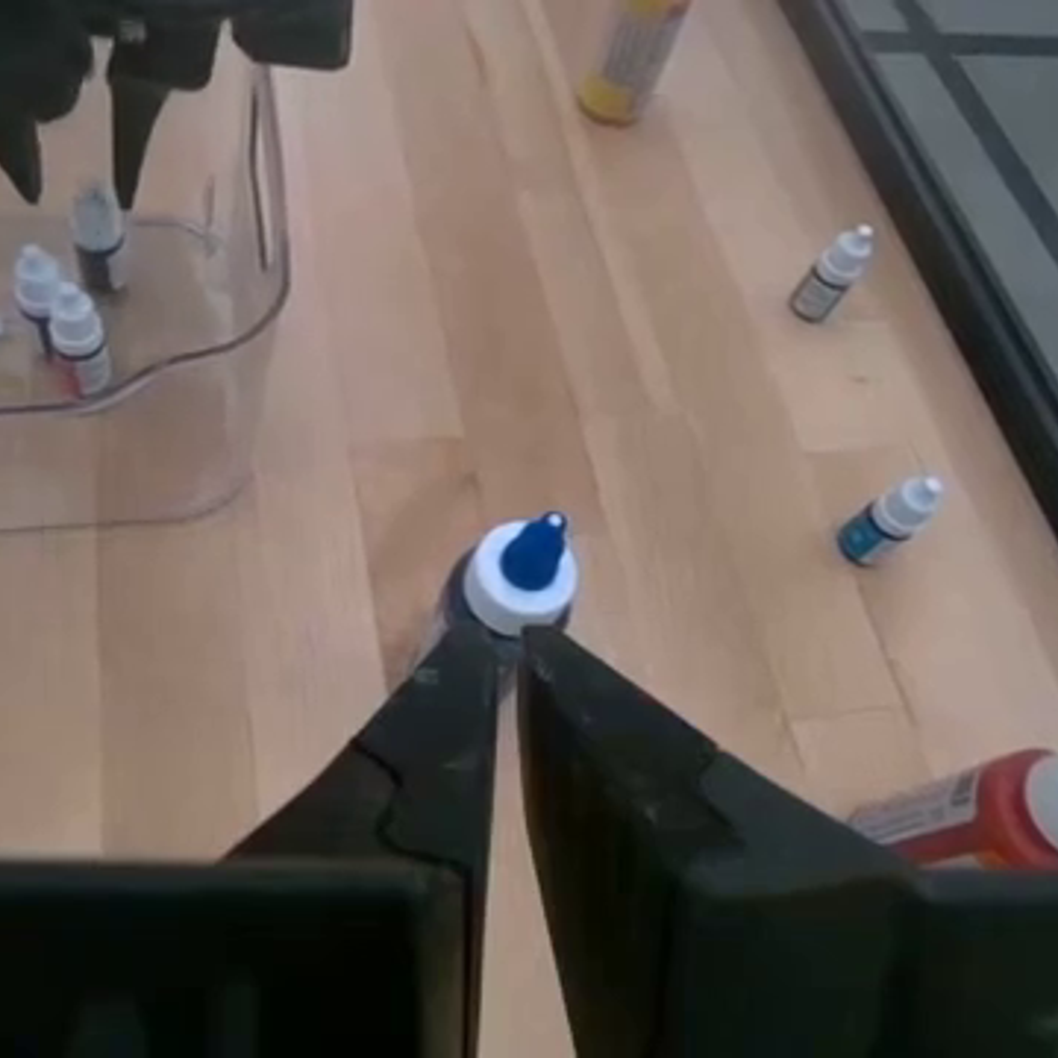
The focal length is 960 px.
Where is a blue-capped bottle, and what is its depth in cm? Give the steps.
Position in the image: (900, 512)
Opposite edges: (845, 553), (943, 482)
Span in the image = √((943 - 845)² + (553 - 482)²) = 121 px
Real span ≈ 4.2 cm
Depth = focal length · real span / span in the image = 960 · 4.2 / 121 = 33.3 cm
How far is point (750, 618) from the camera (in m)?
0.343
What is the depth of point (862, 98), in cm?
48.9
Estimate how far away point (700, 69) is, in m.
0.502
